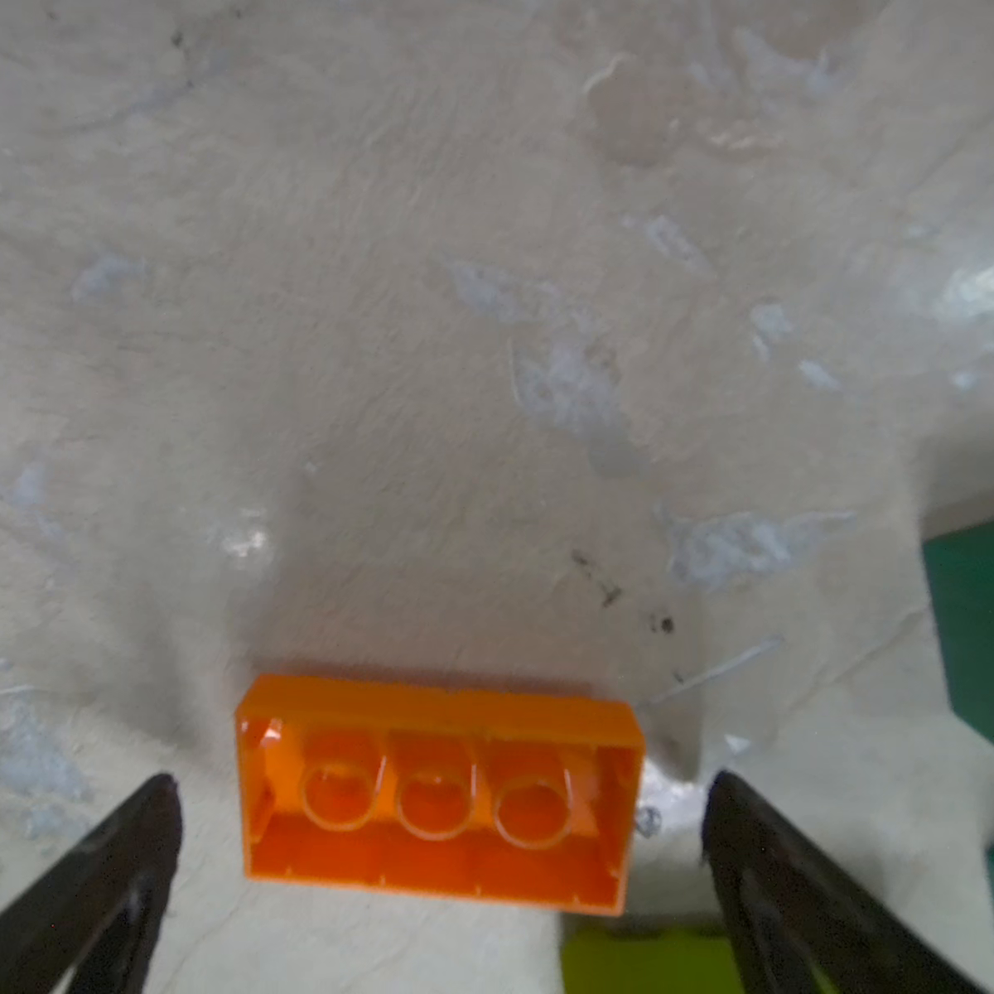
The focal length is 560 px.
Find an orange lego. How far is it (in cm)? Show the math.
Pixel: (402, 788)
Edges: (239, 770), (634, 811)
Apparent span = sqrt((634 - 239)^2 + (811 - 770)^2) = 397 px
Physical span: about 6.4 cm
Distance = focal length * physical span / apparent span = 560 * 6.4 / 397 = 9.0 cm
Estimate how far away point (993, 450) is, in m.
0.084
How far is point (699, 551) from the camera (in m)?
0.091
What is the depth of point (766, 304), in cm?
8.2
